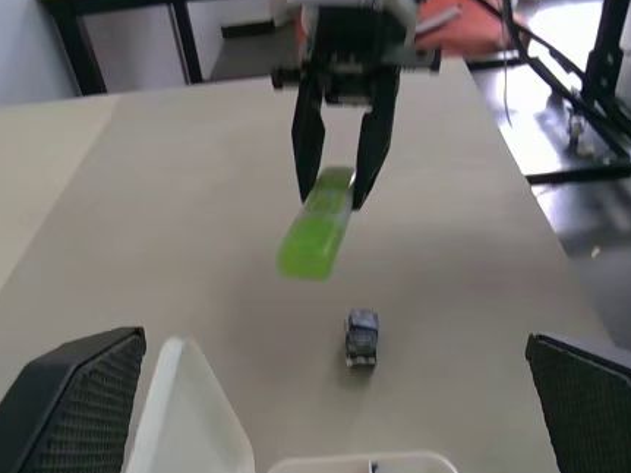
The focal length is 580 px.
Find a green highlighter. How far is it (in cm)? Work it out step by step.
Location: (309, 248)
Edge pixels: (299, 215), (345, 231)
Span in pixels = √((345 − 299)² + (231 − 215)²) = 49 px
Real span ≈ 2.4 cm
Distance = focal length × real span ÷ span in pixels = 580 × 2.4 ÷ 49 = 28.4 cm
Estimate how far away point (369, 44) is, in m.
0.28
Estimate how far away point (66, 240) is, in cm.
41.2
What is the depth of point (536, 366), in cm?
10.2
